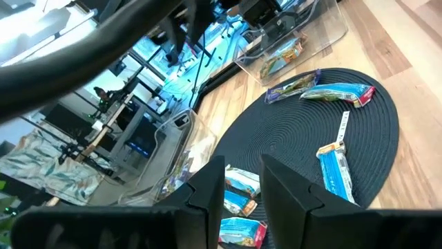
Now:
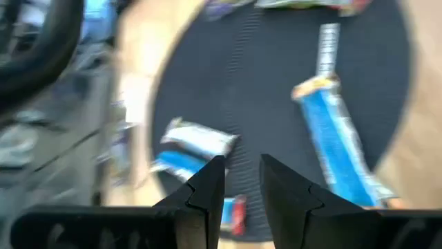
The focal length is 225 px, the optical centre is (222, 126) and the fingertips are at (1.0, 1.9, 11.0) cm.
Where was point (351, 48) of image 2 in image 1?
[357, 126]
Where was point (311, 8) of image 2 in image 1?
[337, 101]
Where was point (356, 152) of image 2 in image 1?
[348, 190]
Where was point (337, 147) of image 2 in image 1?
[336, 186]
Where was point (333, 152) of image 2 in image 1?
[334, 190]
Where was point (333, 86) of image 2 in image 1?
[340, 148]
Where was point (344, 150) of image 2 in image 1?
[341, 189]
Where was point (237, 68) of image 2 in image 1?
[281, 135]
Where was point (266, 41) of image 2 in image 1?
[304, 119]
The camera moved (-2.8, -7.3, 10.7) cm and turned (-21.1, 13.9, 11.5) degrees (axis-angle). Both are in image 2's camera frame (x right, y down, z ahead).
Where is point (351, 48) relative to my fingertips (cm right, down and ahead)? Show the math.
In image 1: (357, 126)
Lens distortion: small
With the camera's turn undone = (357, 126) rotated by (21.1, -13.9, -11.5) degrees = (288, 22)
Disparity in x = 288 - 351 = -63 px
Pixels from centre = 288 - 222 = 66 px
Depth = (focal length × move right - pixels from centre × move ahead) / disparity = (225 × (-2.8) - 66 × 10.7) / (-63) = (-630 - 706.2) / (-63) = -1336.2 / (-63) = 21.2 cm
Right of the camera ≈ 12.3 cm
Down from the camera ≈ -7.5 cm
From the fingertips = (right, down, depth) - fingertips = (12.3, -7.5, 21.2) - (1.0, 1.9, 11.0) = (11.3, -9.4, 10.2) cm
Between the fingers? no
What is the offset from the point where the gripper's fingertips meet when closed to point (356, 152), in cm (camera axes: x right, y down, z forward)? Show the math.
In image 1: (348, 190)
Lens distortion: small
With the camera's turn undone = (348, 190) rotated by (21.1, -13.9, -11.5) degrees = (283, 85)
Disparity in x = 283 - 356 = -73 px
Pixels from centre = 283 - 222 = 61 px
Depth = (focal length × move right - pixels from centre × move ahead) / disparity = (225 × (-2.8) - 61 × 10.7) / (-73) = (-630 - 652.7) / (-73) = -1282.7 / (-73) = 17.6 cm
Right of the camera ≈ 10.7 cm
Down from the camera ≈ 2.0 cm
From the fingertips = (right, down, depth) - fingertips = (10.7, 2.0, 17.6) - (1.0, 1.9, 11.0) = (9.7, 0.1, 6.6) cm
Between the fingers? no
